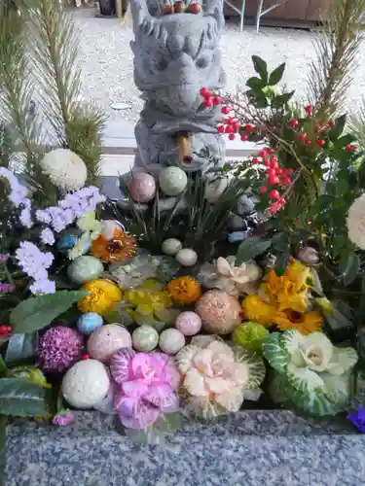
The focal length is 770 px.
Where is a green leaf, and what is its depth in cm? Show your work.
Position in the image: (42, 310)
Edges: (11, 325), (85, 292)
Apparent size = √((85 − 11)² + (325 − 292)²) = 81 px
Physical size ≈ 11.6 cm
Distance = focal length × physical size / apparent size = 770 × 11.6 / 81 = 110.3 cm
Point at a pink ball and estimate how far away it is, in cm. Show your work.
Position in the image: (219, 312)
Edges: (201, 295), (236, 327)
Apparent size = √((236 − 201)² + (327 − 295)²) = 47 px
Physical size ≈ 7.3 cm
Distance = focal length × physical size / apparent size = 770 × 7.3 / 47 = 119.6 cm
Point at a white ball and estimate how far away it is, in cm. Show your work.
Position in the image: (86, 384)
Edges: (69, 403), (102, 364)
Apparent size = √((102 − 69)² + (403 − 364)²) = 51 px
Physical size ≈ 7.4 cm
Distance = focal length × physical size / apparent size = 770 × 7.4 / 51 = 111.7 cm
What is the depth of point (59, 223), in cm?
122.3
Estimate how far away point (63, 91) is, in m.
1.335
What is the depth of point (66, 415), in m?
1.115
